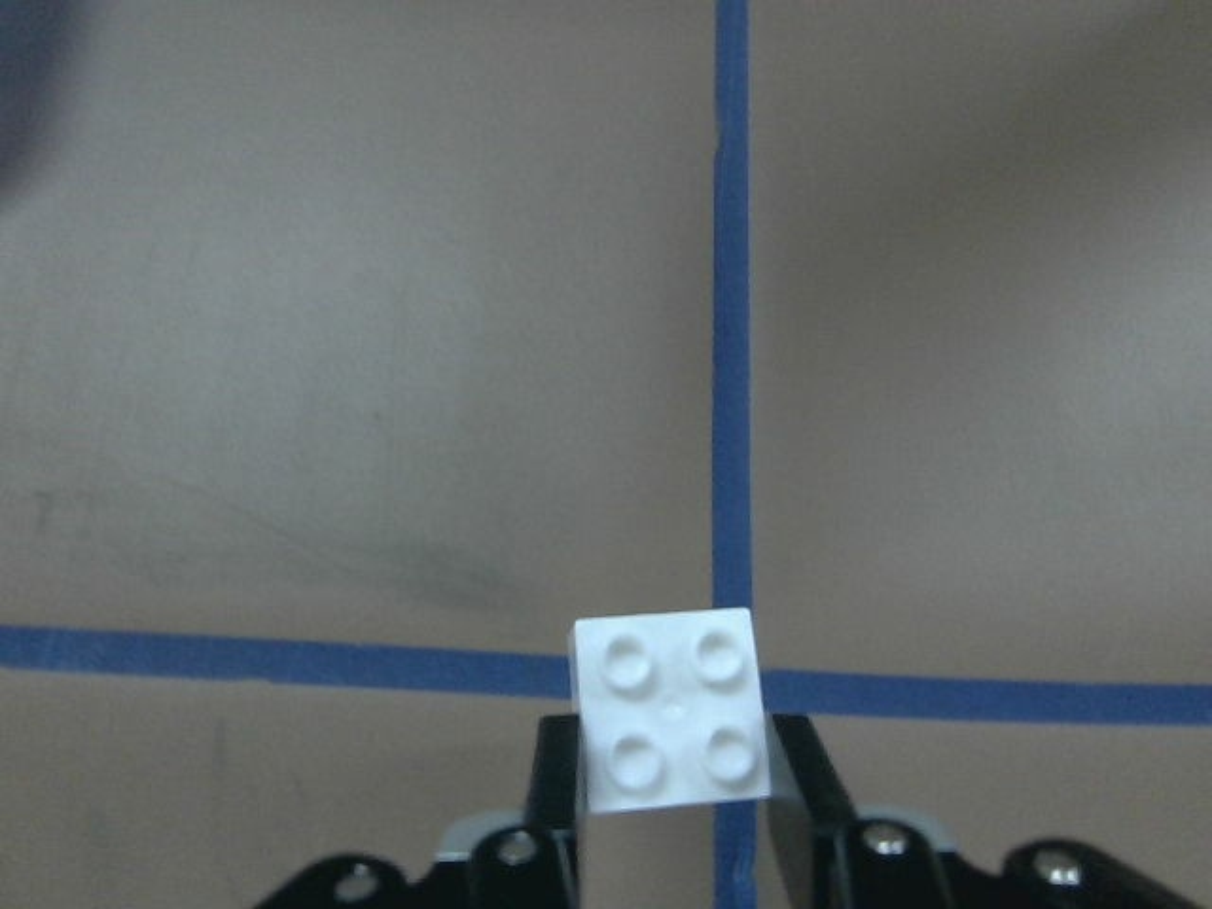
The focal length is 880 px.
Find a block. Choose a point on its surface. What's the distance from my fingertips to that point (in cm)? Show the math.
Where the fingertips would meet: at (674, 771), depth: about 16.0 cm
Block: at (667, 686), depth: about 15.2 cm
Ahead = object depth - fingertip depth = 15.2 - 16.0 = -0.8 cm
Right of the fingertips: about -0.2 cm
Down from the fingertips: about -1.8 cm
Total distance = sqrt(ahead^2 + right^2 + down^2) = sqrt((-0.8)^2 + (-0.2)^2 + (-1.8)^2) = 2.0 cm
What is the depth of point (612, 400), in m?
0.232
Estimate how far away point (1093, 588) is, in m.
0.225
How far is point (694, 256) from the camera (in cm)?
24.6
